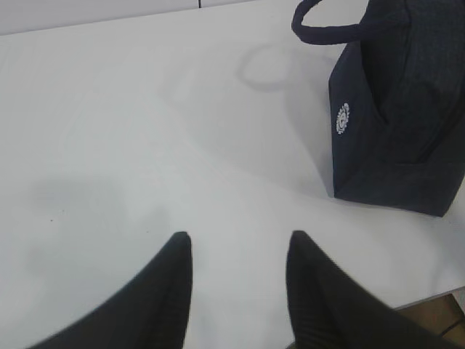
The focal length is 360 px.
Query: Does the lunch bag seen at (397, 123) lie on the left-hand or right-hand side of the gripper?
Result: Right.
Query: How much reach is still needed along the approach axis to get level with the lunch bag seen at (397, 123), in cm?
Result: 16.1 cm.
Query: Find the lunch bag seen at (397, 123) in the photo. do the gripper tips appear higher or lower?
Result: Lower.
